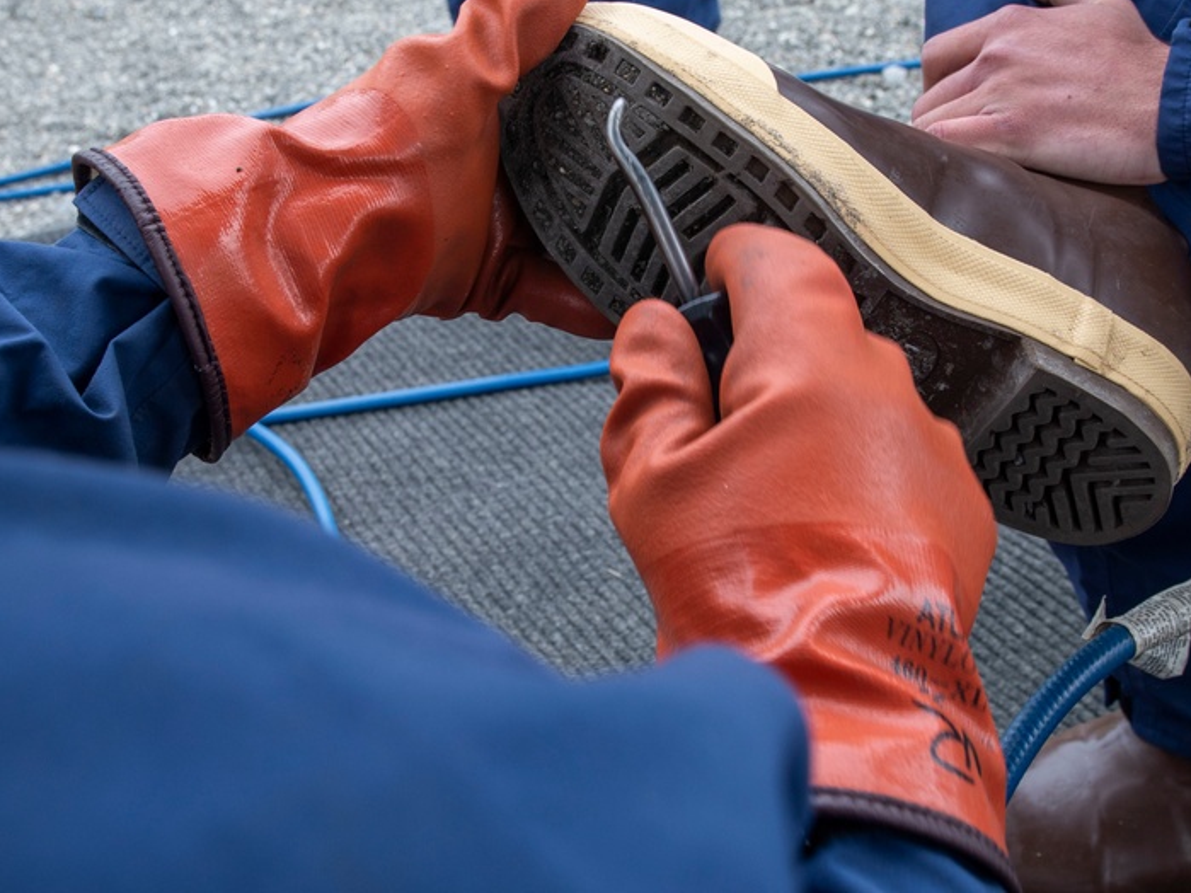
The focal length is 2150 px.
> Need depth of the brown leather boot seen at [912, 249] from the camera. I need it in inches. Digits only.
31.2
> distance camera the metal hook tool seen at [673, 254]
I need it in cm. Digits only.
78.4
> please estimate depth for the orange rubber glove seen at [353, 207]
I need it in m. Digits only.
0.841
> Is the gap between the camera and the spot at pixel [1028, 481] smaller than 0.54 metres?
nope
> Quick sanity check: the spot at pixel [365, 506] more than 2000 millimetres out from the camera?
nope
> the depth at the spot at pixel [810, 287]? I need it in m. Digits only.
0.725
